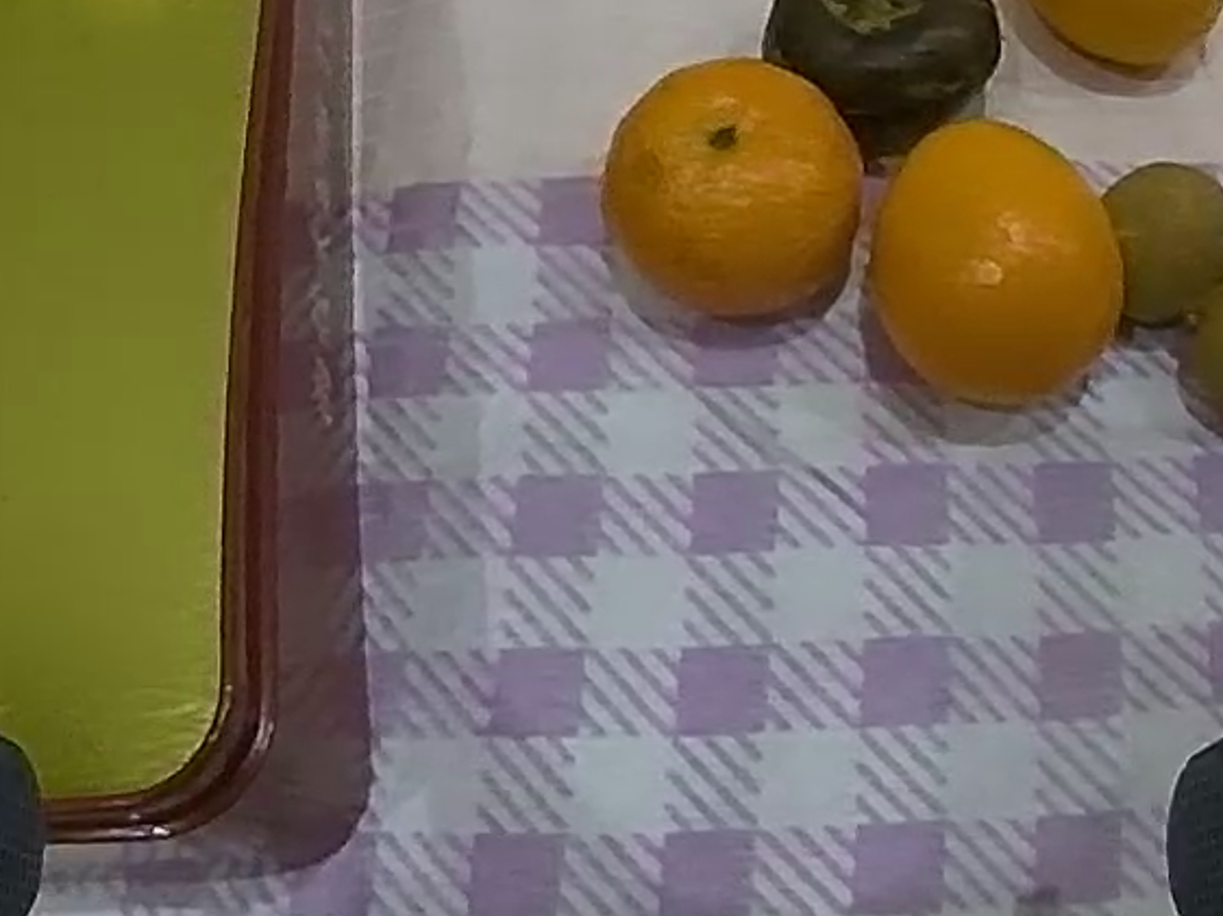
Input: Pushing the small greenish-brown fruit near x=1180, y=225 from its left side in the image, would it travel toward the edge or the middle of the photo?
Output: the edge
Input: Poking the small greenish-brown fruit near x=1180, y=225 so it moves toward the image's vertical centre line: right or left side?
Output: right
